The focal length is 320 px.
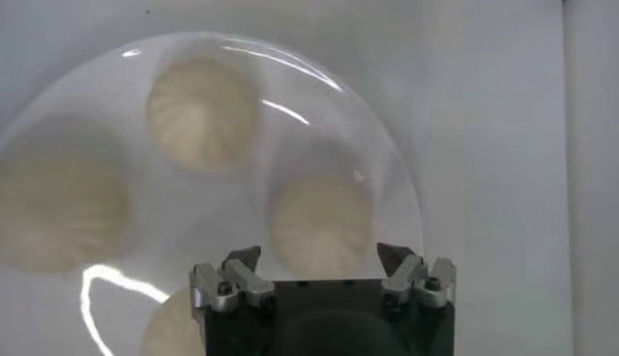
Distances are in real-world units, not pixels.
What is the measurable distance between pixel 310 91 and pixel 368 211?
108 mm

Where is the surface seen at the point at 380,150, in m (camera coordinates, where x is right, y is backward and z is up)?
(0.056, -0.258, 0.027)

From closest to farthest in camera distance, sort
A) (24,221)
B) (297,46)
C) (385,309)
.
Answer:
(385,309), (24,221), (297,46)

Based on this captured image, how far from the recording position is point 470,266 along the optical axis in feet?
0.919

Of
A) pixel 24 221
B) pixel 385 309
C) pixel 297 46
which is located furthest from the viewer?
pixel 297 46

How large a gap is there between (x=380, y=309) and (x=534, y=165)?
251 millimetres

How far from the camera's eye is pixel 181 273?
242 mm

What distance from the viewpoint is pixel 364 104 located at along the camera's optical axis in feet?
0.838

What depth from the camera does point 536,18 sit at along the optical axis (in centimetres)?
31.5

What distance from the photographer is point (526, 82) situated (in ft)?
1.007

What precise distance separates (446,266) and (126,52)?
0.845 feet

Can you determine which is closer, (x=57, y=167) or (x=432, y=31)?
(x=57, y=167)

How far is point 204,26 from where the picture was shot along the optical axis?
0.266m

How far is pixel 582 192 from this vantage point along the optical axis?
305 mm

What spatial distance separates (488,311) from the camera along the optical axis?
0.914ft

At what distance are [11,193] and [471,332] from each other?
1.214 ft

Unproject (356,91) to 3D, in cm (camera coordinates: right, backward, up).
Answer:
(3.9, -28.0, 8.1)

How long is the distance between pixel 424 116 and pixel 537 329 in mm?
216

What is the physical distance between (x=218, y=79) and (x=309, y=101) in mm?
73

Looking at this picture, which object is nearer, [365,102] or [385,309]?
[385,309]

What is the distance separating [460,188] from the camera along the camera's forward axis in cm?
28.6

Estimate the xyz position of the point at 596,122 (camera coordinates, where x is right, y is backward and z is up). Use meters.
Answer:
(0.284, -0.315, 0.061)

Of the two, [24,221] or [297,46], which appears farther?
[297,46]
